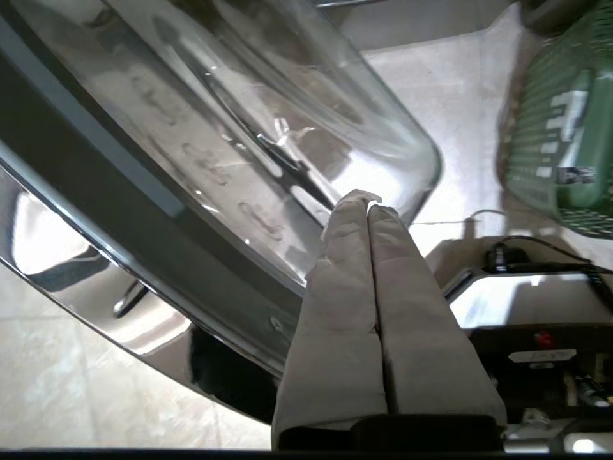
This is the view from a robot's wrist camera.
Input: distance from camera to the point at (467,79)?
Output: 87.6 centimetres
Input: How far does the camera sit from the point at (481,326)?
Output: 70.4 centimetres
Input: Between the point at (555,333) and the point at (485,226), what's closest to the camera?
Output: The point at (555,333)
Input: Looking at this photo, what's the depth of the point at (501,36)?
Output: 85.6 centimetres
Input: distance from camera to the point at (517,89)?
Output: 85.9 centimetres
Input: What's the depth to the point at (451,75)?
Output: 87.8 centimetres
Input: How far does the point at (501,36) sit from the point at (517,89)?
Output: 11.4 centimetres
